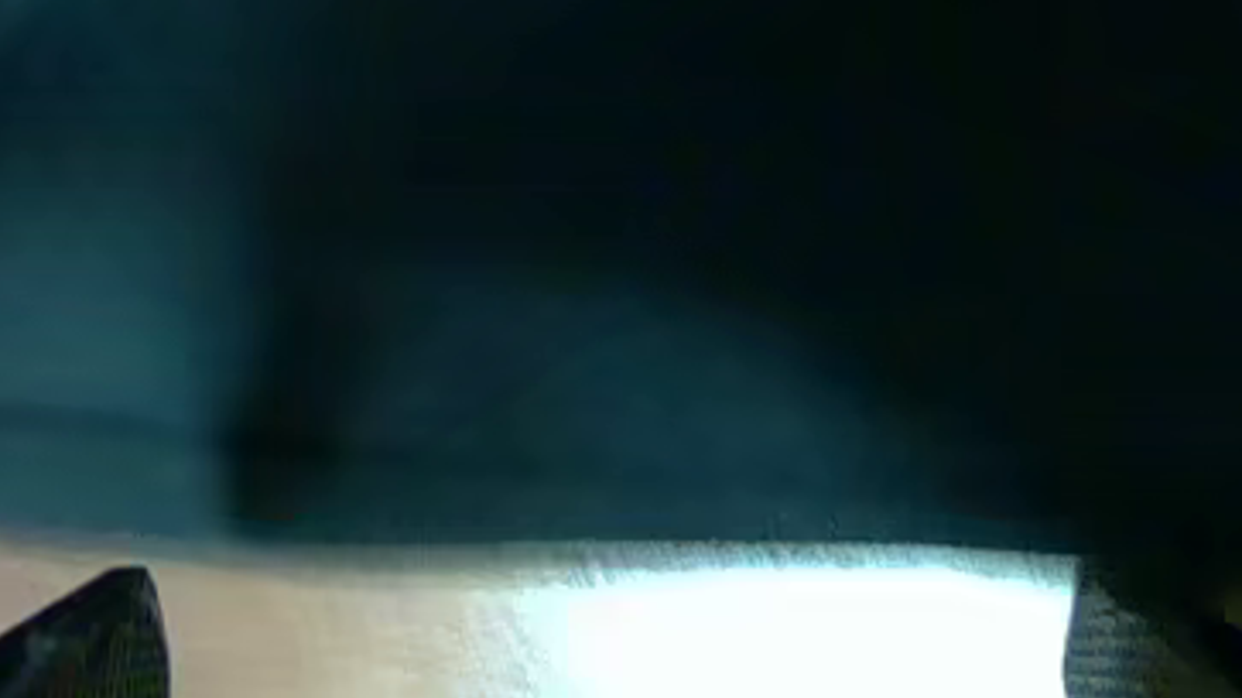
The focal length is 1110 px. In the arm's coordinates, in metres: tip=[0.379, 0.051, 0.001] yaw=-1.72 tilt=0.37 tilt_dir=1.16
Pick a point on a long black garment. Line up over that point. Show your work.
Long black garment: at (839, 87)
Spot straight below the gripper: (672, 548)
Offset right in the picture ~ 0.012 m
Offset up in the picture ~ 0.046 m
Picture right, in the arm's axes = (cos(yaw), sin(yaw)) = (cos(-1.72), sin(-1.72)) = (-0.149, -0.989)
Picture up, in the arm's axes = (-sin(yaw), cos(yaw)) = (0.989, -0.149)
Move = offset right * picture right + offset up * picture up = 0.012 * (-0.149, -0.989) + 0.046 * (0.989, -0.149) = (0.044, -0.019) m
Target = tip + move = (0.379, 0.051) + (0.044, -0.019) = (0.423, 0.032) m
Distance to move = sqrt(0.044**2 + (-0.019)**2) = 0.048 m
Already lined up (within 0.02 m)? 0.048 >= 0.02, so no
